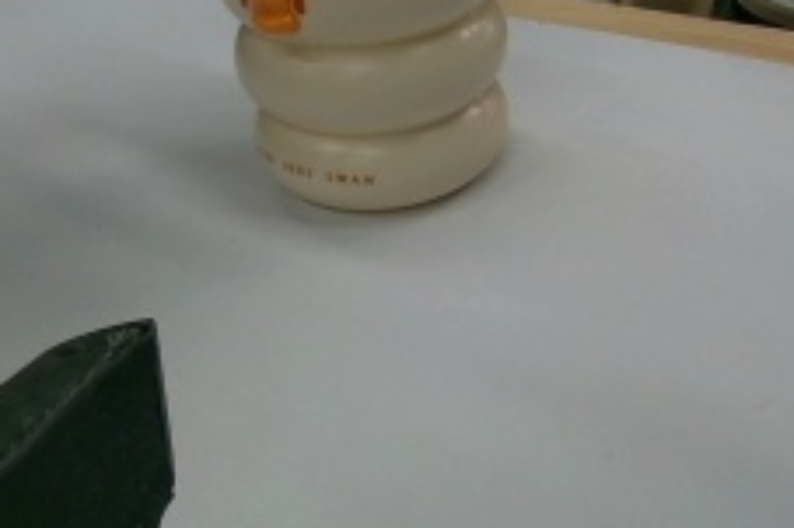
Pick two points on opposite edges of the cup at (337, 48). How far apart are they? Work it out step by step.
Physical span ≈ 9.6 cm
Edge pixels: (235, 52), (504, 42)
Span in the image = √((504 - 235)² + (52 - 42)²) = 269 px
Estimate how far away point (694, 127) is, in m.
0.327
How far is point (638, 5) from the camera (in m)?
1.491
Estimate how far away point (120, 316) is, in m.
0.255
